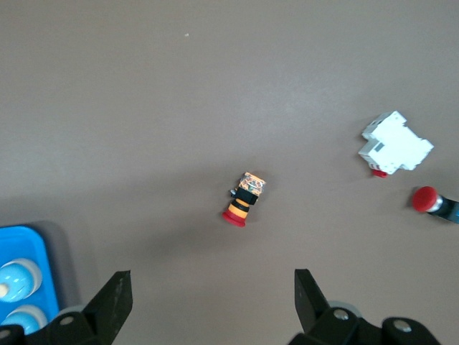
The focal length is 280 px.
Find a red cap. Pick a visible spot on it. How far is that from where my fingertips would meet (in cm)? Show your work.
Where the fingertips would meet: at (212, 274), depth ≈ 16.4 cm
Red cap: at (424, 198), depth ≈ 38.7 cm
Ahead = object depth - fingertip depth = 38.7 - 16.4 = 22.3 cm
Right of the fingertips ≈ 28.3 cm
Down from the fingertips ≈ -2.5 cm
Straight-line distance = √(ahead² + right² + down²) = √(22.3² + 28.3² + (-2.5)²) = 36.1 cm
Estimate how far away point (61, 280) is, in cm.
45.6
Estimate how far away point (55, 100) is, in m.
0.419
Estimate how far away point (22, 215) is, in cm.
44.5
